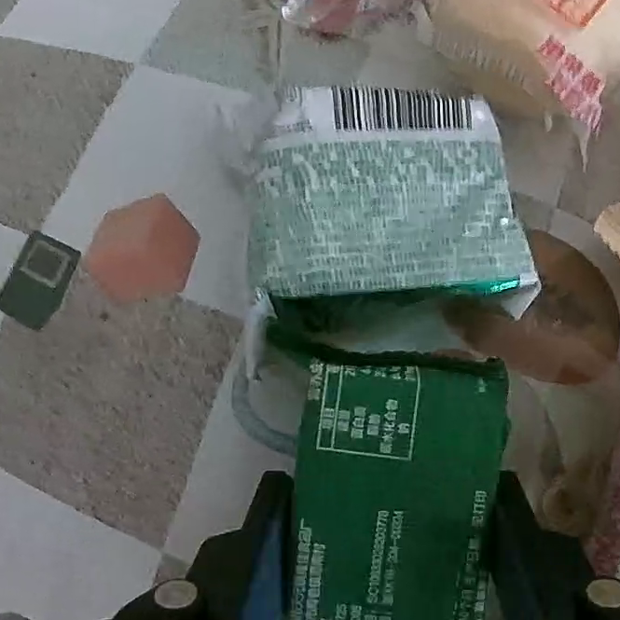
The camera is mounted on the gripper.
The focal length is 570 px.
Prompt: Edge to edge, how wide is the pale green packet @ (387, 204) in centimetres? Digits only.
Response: 5.8

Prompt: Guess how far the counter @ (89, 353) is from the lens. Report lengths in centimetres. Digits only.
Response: 13.3

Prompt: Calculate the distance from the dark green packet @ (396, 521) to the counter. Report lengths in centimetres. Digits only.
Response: 8.9

